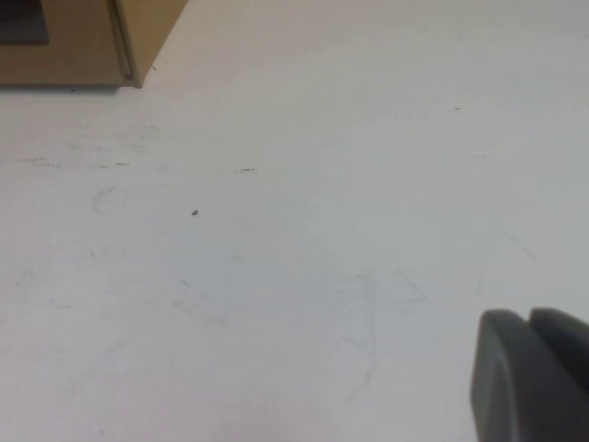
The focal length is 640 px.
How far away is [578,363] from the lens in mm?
85

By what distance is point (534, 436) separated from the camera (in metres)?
0.052

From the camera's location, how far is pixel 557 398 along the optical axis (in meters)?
0.068

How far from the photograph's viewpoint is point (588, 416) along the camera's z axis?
0.198 ft

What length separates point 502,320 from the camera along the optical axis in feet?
0.345
